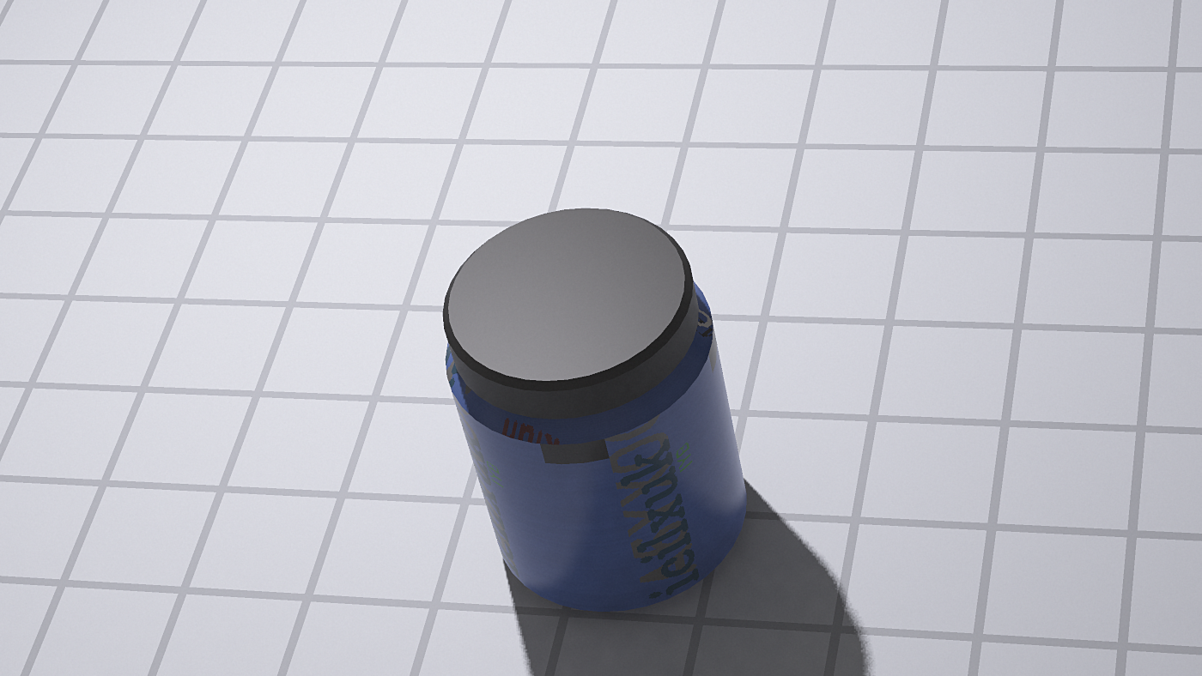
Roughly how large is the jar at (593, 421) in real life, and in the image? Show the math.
Actual size ≈ 11.6 cm
Edges: (552, 212), (631, 609)
Size in pixels = √((631 - 552)² + (609 - 212)²) = 405 px
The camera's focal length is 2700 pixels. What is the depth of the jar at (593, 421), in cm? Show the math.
Distance from the camera = focal length × actual size / size in pixels = 2700 × 11.6 / 405 = 77.3 cm
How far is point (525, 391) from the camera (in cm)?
71.2
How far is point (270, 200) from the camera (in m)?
0.93
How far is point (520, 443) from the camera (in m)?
0.72
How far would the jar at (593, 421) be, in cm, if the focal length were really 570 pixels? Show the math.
Distance from the camera = focal length × actual size / size in pixels = 570 × 11.6 / 405 = 16.3 cm
